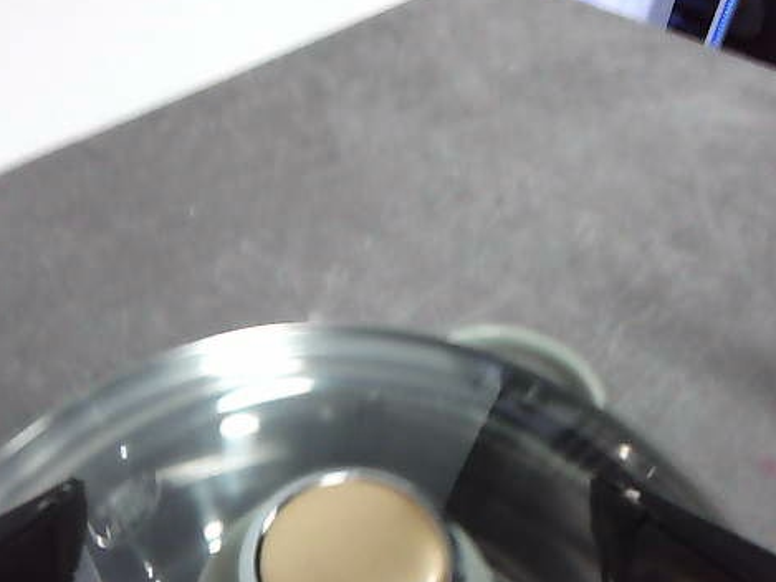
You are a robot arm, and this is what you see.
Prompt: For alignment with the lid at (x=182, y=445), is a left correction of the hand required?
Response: Yes

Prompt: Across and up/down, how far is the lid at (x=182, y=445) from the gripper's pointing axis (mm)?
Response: Left 55 millimeters / down 52 millimeters

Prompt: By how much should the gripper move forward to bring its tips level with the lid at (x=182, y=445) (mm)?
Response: Approx. 118 millimeters

